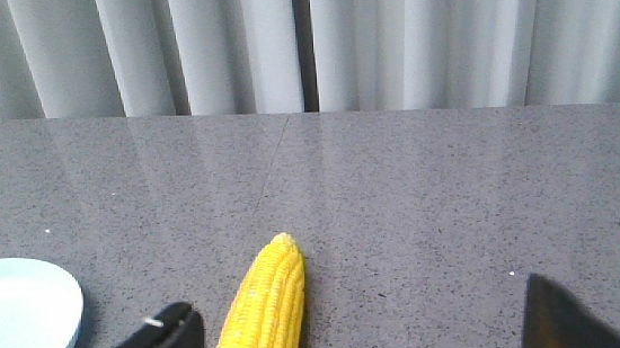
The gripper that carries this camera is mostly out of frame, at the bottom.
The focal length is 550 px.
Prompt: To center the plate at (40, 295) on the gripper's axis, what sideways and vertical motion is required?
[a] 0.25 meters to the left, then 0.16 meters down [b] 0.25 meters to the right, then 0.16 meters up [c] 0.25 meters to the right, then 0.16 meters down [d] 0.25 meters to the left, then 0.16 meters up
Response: a

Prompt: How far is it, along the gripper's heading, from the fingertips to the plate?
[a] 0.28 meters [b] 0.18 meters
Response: a

